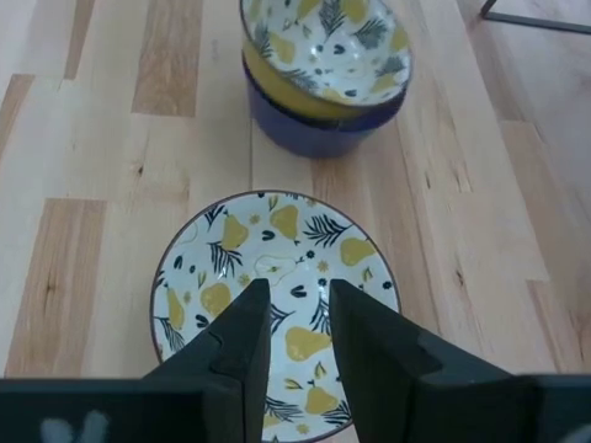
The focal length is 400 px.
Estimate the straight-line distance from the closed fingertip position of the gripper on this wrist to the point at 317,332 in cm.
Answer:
13.0

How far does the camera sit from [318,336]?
230mm

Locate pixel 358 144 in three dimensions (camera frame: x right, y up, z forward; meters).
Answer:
(0.049, 0.060, 0.318)

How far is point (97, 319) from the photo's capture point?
219 mm

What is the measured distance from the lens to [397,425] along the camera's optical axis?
0.219 ft

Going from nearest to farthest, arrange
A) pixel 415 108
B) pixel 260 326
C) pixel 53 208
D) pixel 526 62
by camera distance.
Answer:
pixel 260 326
pixel 53 208
pixel 415 108
pixel 526 62

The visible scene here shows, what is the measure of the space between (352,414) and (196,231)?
13.3 cm

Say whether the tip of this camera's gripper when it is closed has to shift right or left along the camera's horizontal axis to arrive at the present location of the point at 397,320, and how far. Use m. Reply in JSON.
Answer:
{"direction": "right", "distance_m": 0.019}

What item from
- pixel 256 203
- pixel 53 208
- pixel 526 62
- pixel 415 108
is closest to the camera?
pixel 256 203

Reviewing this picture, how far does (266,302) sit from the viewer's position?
9.0 cm

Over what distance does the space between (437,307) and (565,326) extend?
0.096m

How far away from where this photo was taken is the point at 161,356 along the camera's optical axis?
16.6cm

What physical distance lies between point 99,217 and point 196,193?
0.064 meters

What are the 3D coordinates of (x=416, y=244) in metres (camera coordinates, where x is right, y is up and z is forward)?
(0.086, -0.016, 0.294)

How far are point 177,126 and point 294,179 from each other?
0.311 ft

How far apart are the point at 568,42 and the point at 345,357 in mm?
509

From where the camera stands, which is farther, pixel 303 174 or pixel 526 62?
pixel 526 62

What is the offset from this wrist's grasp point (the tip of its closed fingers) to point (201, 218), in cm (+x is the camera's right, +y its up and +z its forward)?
(-4.9, 2.1, 9.0)

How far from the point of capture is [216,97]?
1.015 ft

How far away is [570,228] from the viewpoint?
33.5 centimetres

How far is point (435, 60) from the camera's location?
390mm

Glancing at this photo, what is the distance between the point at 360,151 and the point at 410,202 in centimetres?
5.5

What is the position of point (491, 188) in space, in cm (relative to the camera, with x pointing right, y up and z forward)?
(15.7, 2.6, 33.5)

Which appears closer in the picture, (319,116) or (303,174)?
(319,116)

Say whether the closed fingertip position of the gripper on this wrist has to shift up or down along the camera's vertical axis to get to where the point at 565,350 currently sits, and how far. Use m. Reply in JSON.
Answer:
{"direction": "down", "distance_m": 0.068}

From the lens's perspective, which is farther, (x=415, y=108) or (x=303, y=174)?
(x=415, y=108)

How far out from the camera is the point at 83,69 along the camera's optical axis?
291 millimetres
